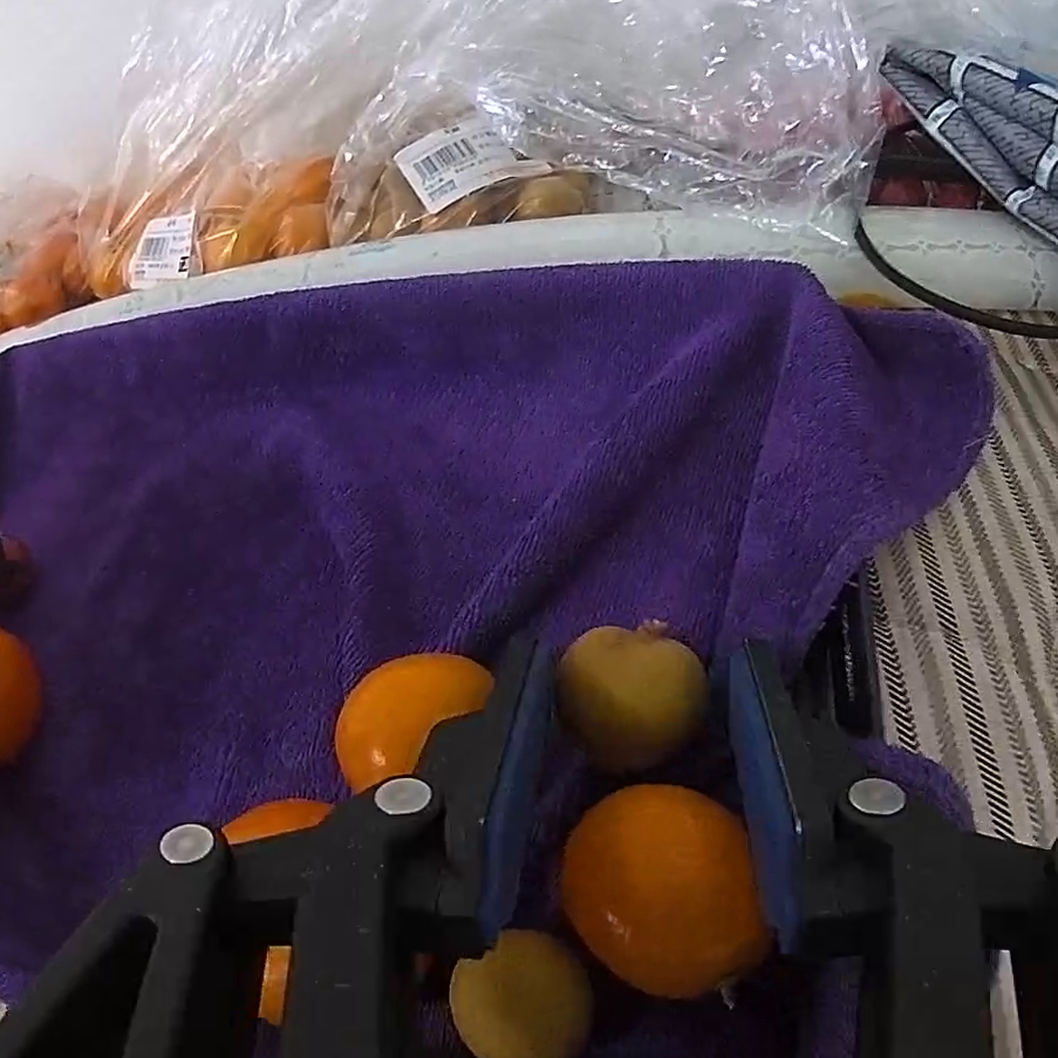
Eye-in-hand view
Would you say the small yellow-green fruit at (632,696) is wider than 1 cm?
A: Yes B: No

A: Yes

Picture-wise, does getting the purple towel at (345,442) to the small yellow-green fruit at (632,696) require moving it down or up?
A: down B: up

A: down

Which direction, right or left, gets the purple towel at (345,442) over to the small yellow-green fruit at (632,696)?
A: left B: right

B: right

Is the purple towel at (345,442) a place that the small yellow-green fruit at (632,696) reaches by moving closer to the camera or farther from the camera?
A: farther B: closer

A: farther

